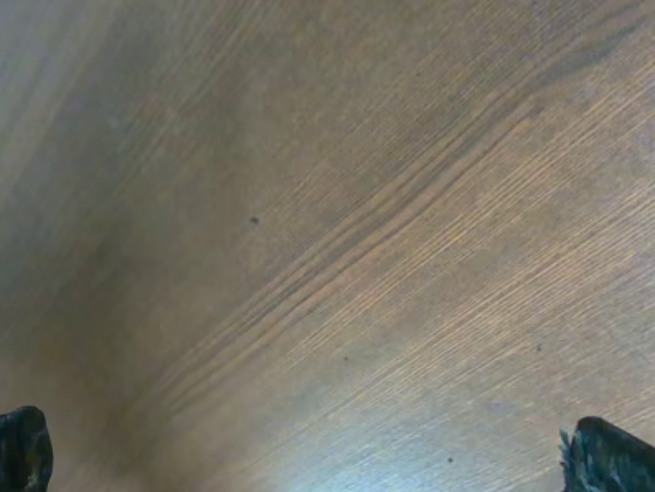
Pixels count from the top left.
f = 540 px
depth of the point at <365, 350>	38.1 cm
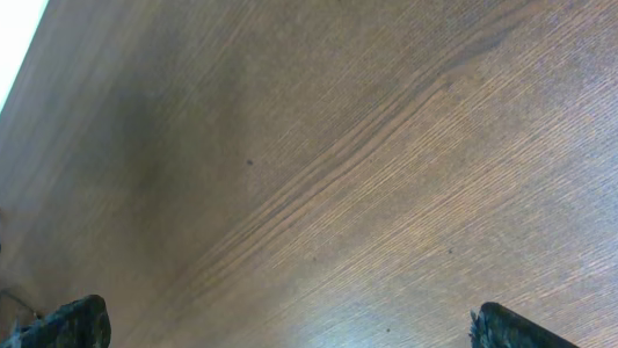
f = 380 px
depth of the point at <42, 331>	6.9 cm
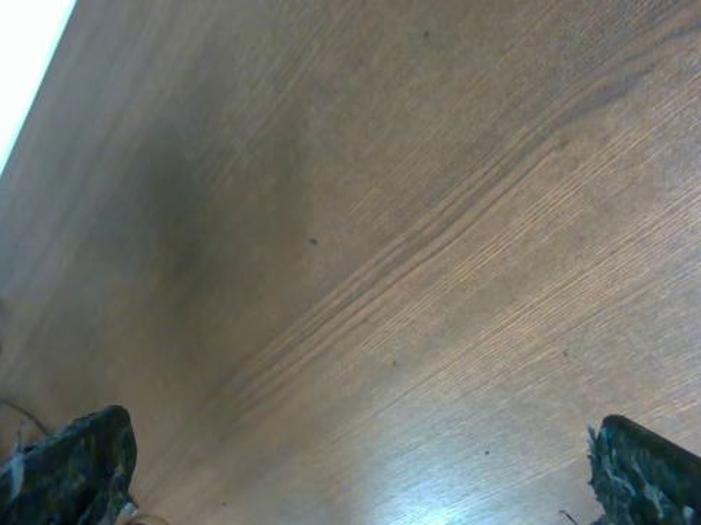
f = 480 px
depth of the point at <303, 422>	44.2 cm
